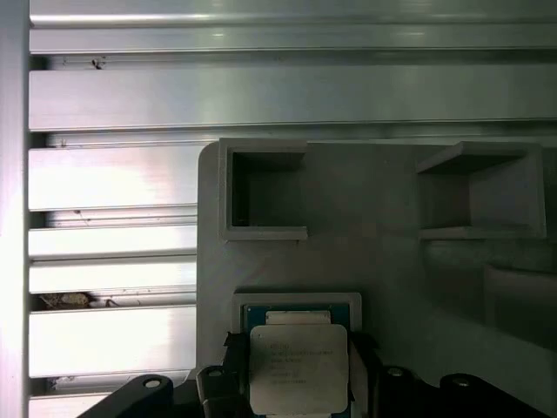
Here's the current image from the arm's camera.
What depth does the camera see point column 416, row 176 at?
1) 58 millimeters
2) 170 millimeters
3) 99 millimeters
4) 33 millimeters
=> 2)
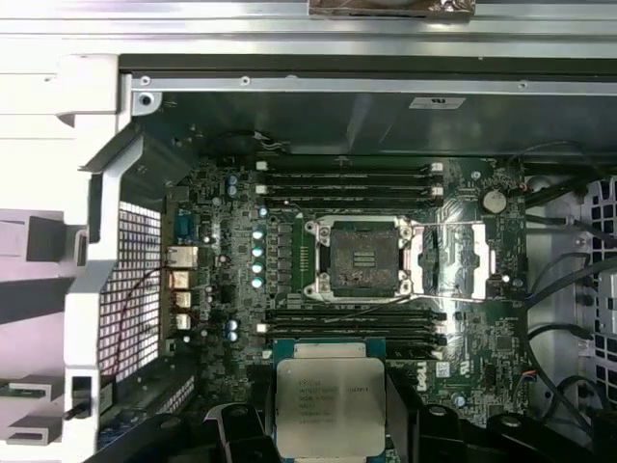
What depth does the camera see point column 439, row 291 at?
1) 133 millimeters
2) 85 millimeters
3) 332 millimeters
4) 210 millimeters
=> 3)
